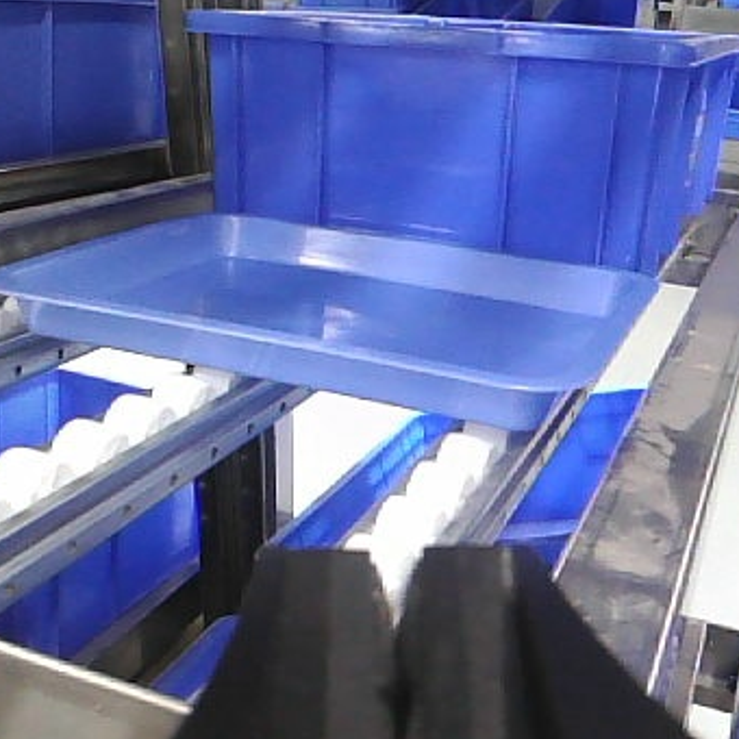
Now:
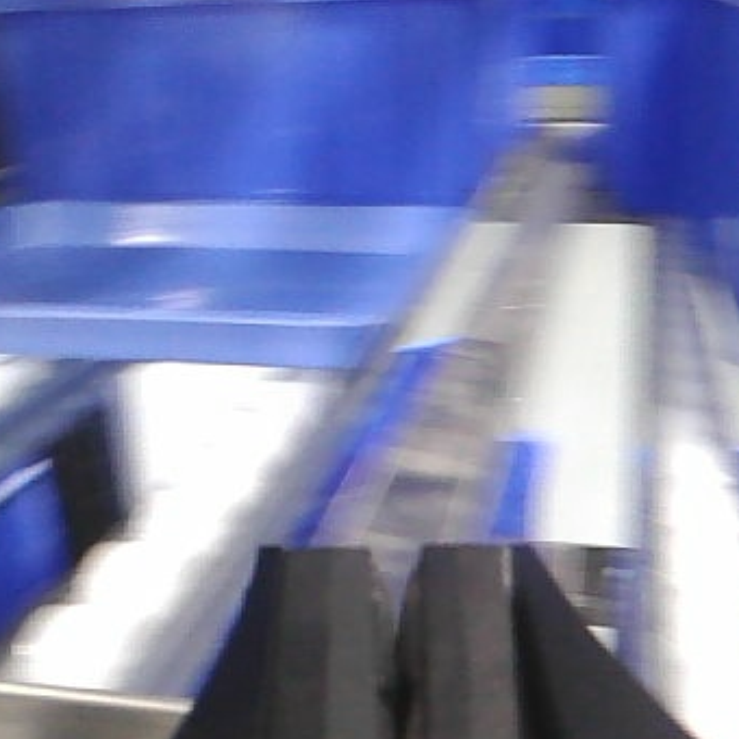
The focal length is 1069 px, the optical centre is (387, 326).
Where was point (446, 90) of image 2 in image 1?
[650, 156]
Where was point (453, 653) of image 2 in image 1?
on the gripper
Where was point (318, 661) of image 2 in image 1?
on the gripper
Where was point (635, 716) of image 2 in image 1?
on the gripper
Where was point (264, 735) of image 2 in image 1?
on the gripper
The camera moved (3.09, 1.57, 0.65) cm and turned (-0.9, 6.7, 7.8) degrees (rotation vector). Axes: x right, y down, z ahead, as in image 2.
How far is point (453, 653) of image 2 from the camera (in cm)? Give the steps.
In image 1: it moves with the camera, so can't triangulate
Depth by eye ≈ 9.5 cm
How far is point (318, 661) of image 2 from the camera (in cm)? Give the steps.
In image 1: it moves with the camera, so can't triangulate
Depth by eye ≈ 9.3 cm
